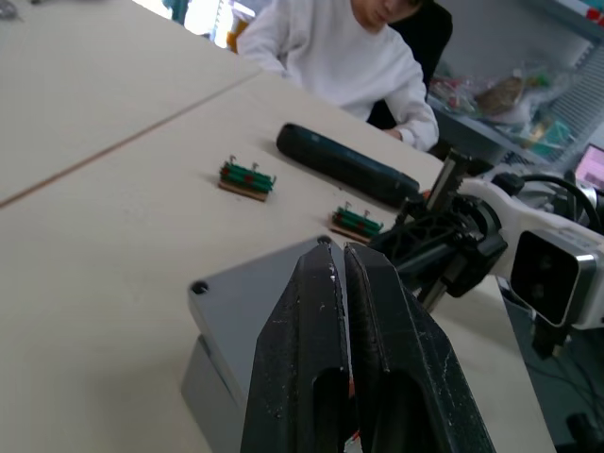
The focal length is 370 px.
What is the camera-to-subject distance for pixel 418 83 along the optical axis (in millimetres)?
1047

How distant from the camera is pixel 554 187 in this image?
274 millimetres

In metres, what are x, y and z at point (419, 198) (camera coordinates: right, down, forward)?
(0.074, -0.016, 0.237)

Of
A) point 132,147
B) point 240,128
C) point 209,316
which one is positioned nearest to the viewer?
point 209,316

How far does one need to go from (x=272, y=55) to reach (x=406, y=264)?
83.4 cm

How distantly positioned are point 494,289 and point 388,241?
10.49 inches

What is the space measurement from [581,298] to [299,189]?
0.807 ft

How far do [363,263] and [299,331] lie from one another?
0.023 metres

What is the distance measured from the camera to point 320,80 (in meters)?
0.960

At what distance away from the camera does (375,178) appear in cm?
42.0

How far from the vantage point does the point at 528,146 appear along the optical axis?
4.749 ft

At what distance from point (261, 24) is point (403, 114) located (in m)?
0.450

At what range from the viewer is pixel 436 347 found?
2.53 inches

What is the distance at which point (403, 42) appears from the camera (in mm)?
995

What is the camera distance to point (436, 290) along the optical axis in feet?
0.783

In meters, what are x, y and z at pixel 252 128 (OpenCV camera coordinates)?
(-0.059, -0.110, 0.428)

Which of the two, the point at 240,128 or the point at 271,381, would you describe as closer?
the point at 271,381

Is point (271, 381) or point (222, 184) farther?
point (222, 184)

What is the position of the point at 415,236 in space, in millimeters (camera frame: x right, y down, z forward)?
(62, 7, 205)

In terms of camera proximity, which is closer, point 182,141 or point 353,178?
point 182,141

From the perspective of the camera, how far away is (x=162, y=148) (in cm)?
32.1

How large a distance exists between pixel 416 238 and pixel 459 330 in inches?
5.96

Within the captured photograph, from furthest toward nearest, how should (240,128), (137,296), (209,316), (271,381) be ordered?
(240,128)
(137,296)
(209,316)
(271,381)
